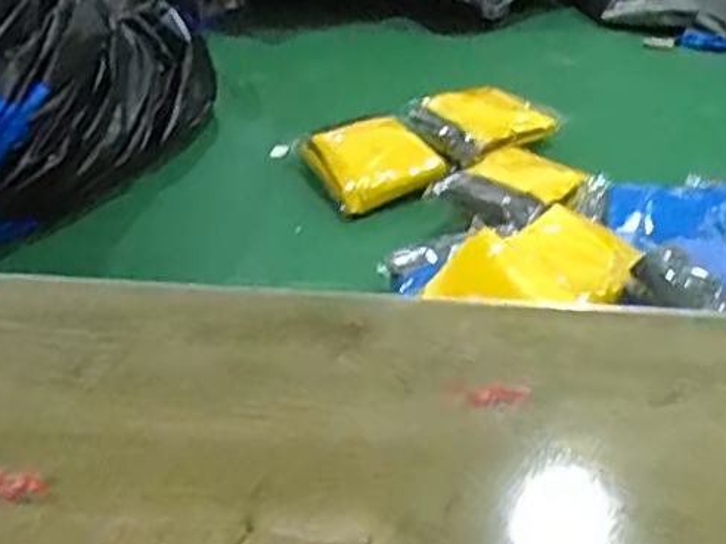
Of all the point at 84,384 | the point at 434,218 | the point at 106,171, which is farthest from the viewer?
the point at 106,171

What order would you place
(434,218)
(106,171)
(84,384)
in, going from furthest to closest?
(106,171)
(434,218)
(84,384)

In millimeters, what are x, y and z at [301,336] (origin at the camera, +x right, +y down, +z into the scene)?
(-48, 51, 694)

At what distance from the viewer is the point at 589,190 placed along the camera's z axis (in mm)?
1443

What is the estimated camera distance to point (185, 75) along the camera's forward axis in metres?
2.03

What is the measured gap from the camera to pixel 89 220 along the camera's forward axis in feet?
5.65

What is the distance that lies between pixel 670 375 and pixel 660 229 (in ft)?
2.54

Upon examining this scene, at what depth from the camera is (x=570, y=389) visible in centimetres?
63.3

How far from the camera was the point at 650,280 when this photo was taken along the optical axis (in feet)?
3.60

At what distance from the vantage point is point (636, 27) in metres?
2.31

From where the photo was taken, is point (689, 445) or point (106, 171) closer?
point (689, 445)

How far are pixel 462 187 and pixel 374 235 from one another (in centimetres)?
18.6

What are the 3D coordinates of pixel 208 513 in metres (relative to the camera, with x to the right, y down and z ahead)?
(-0.099, 0.155, 0.568)

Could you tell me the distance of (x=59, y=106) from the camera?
5.613ft

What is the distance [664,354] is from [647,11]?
187.4 centimetres

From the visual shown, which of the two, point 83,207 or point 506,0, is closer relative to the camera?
point 83,207

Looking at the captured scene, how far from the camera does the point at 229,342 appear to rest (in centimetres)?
69.7

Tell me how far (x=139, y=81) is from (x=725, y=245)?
126.0 centimetres

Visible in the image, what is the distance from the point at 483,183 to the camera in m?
1.62

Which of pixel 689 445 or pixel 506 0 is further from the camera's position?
pixel 506 0

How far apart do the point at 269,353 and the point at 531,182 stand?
1014mm

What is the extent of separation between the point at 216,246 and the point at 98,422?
3.418ft

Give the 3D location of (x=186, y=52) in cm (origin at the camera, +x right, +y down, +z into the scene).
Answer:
(-42.7, -53.4, 215.3)
